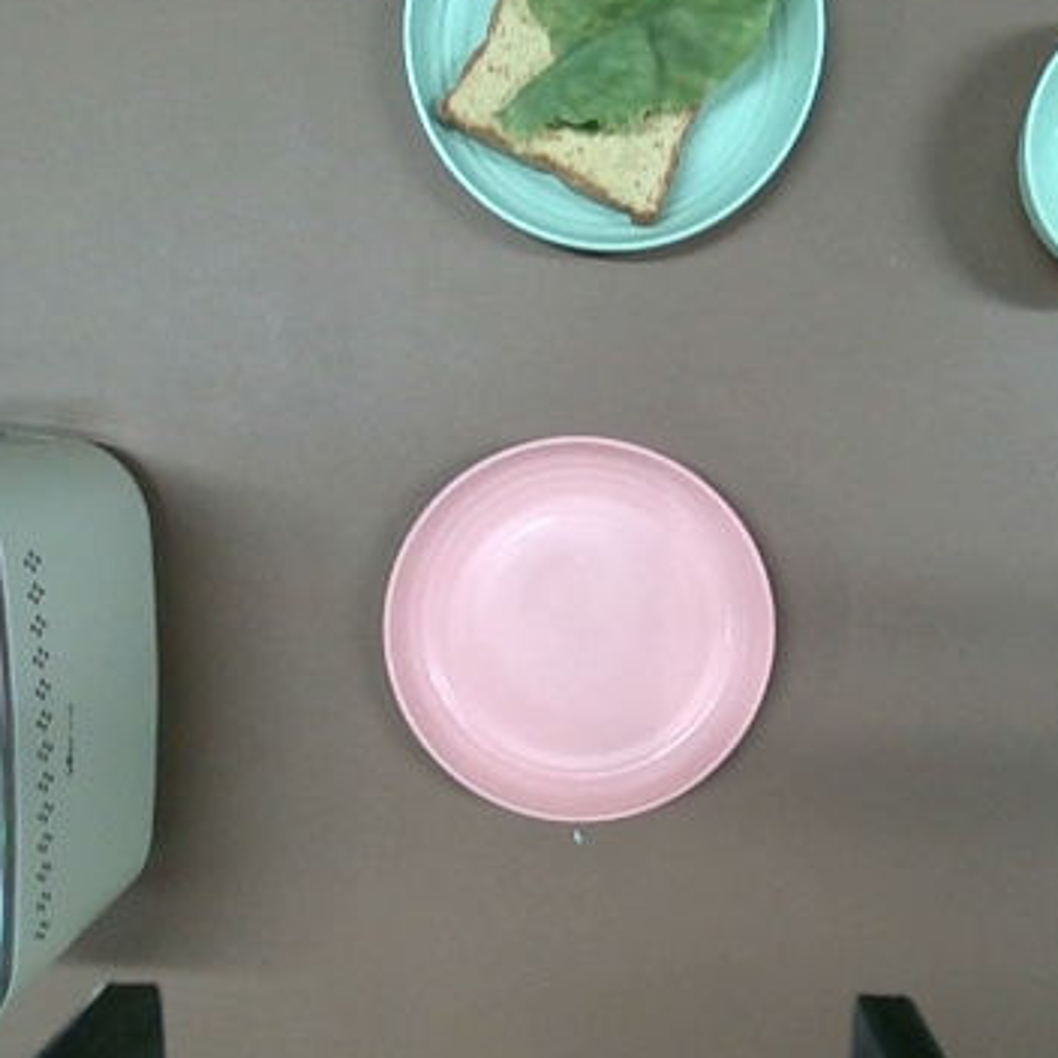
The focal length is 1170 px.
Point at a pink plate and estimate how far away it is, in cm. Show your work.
Pixel: (575, 629)
Edges: (383, 629), (776, 629)
Size in the image = 776 - 383 = 393 px
Physical size ~ 20.3 cm
Depth = focal length * physical size / size in the image = 1170 * 20.3 / 393 = 60.4 cm
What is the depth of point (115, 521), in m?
0.554
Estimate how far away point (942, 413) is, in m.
0.596
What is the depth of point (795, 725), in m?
0.623
